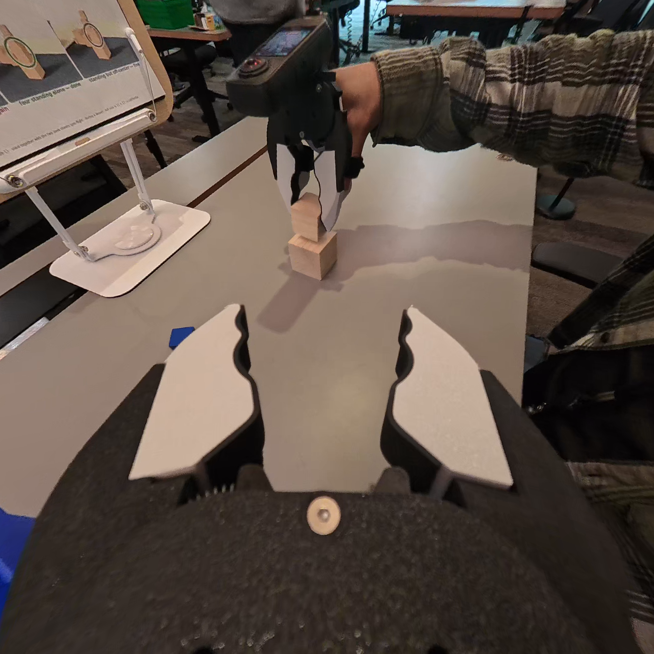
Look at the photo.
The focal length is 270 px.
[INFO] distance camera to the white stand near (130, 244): 44.8 centimeters
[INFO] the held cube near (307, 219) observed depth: 34.0 centimeters
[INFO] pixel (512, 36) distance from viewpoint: 139.3 centimeters
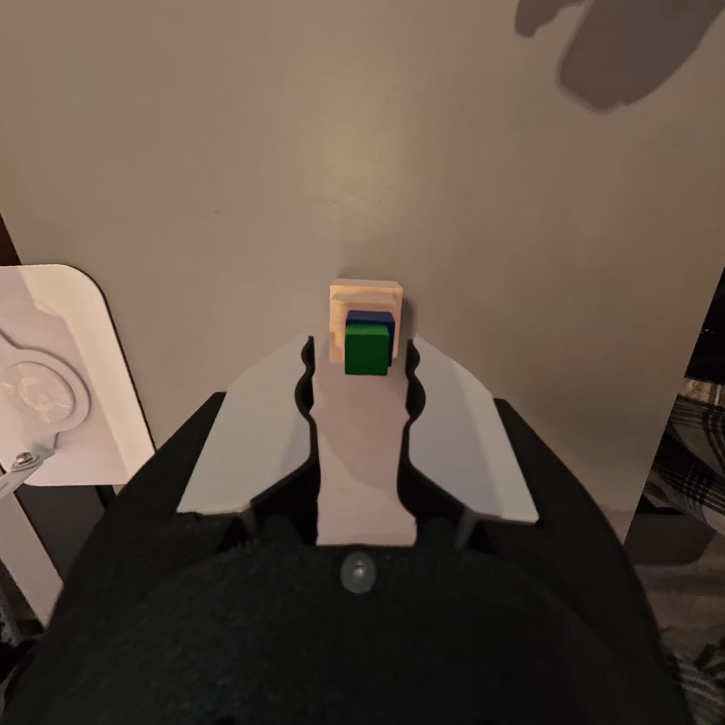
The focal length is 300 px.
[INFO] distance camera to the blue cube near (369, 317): 15.7 centimeters
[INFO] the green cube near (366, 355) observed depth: 13.9 centimeters
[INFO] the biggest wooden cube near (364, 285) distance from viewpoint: 21.6 centimeters
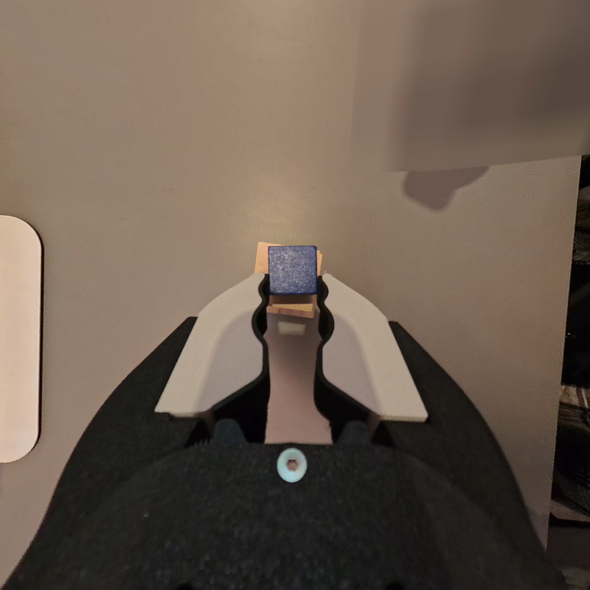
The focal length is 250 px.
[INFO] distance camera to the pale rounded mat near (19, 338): 22.7 centimeters
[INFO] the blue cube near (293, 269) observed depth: 12.7 centimeters
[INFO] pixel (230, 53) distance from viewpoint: 23.1 centimeters
